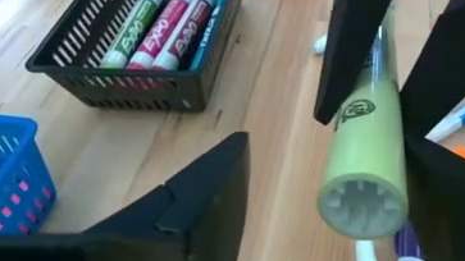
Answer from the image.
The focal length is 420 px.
> To get the purple marker at pixel (406, 247) centred in the shot as soon as possible, should the camera turn left or right?
right
> If the gripper needs to retreat from the purple marker at pixel (406, 247), does it go left or right from the camera's viewpoint?
left
